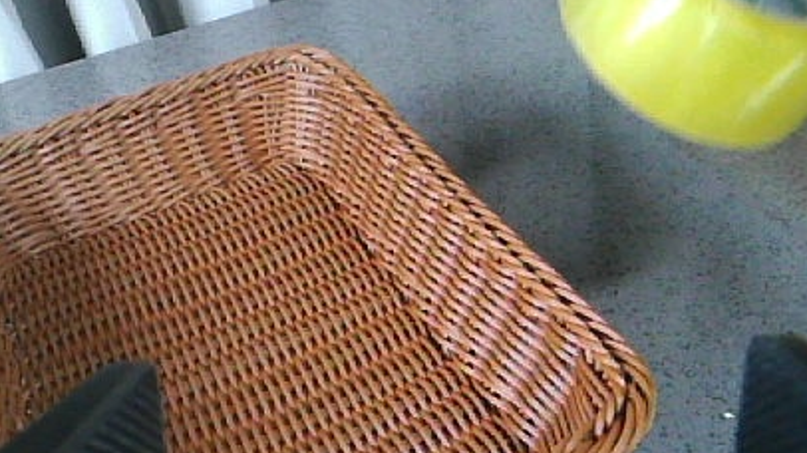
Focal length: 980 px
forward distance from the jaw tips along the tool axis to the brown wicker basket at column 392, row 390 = 9.9 in
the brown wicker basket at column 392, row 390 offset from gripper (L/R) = 1.2 in left
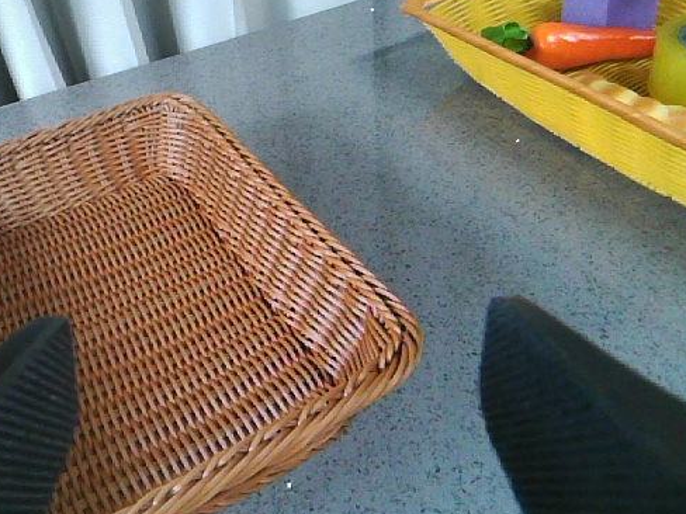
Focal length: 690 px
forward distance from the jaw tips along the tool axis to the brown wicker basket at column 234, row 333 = 10.0 in
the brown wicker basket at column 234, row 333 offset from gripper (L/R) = 1.3 in left
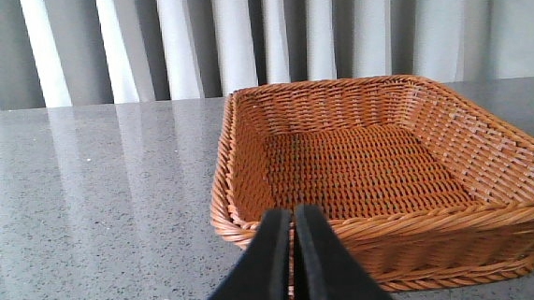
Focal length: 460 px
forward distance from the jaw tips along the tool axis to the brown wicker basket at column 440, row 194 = 9.3 in
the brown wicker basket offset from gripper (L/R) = 4.7 in right
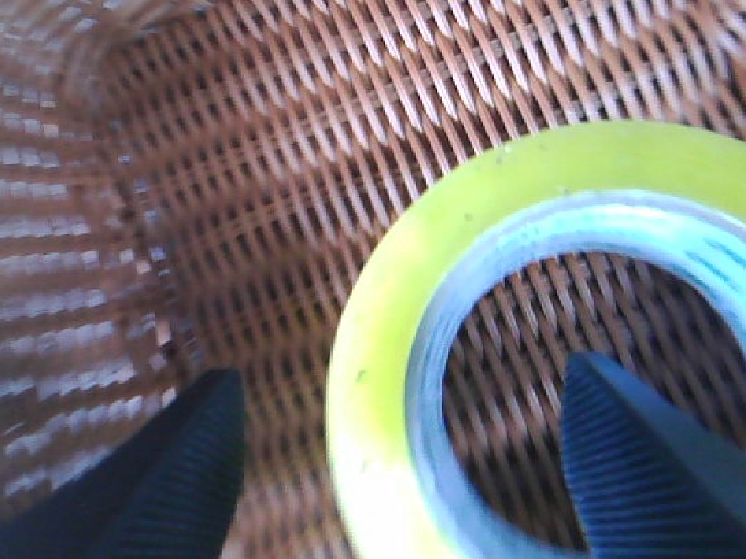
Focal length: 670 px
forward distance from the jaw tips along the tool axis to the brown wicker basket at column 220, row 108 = 4.3 in
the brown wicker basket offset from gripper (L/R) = 2.3 in left
